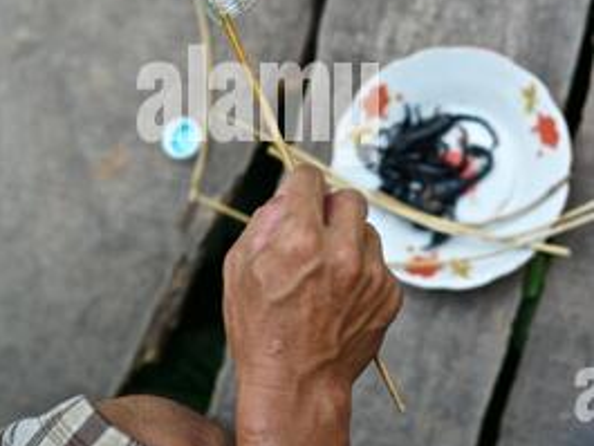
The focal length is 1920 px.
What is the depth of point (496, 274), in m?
1.23
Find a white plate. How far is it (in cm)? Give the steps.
Position in the image: (507, 178)
Opposite edges: (451, 48), (480, 285)
Span in the image = √((480 − 451)² + (285 − 48)²) = 239 px
Real span ≈ 15.7 cm
Distance = focal length × real span ÷ span in the image = 1920 × 15.7 ÷ 239 = 126.1 cm
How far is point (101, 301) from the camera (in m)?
1.38
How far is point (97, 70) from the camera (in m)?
1.41
